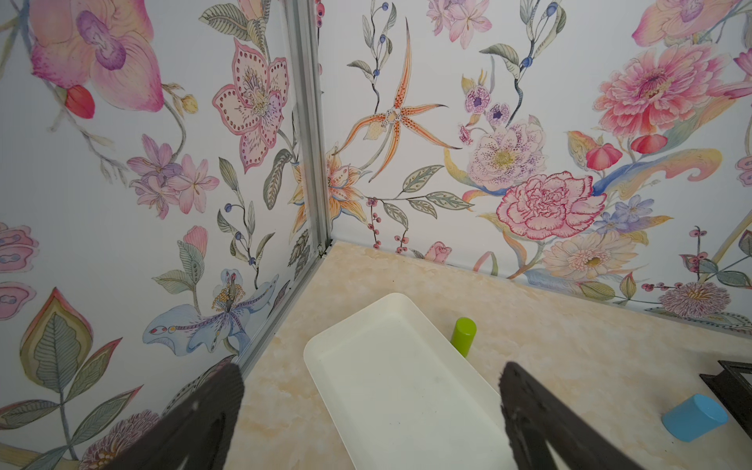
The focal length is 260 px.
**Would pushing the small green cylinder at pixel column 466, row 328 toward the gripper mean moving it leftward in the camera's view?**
yes

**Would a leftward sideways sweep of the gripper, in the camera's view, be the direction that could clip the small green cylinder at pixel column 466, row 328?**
no

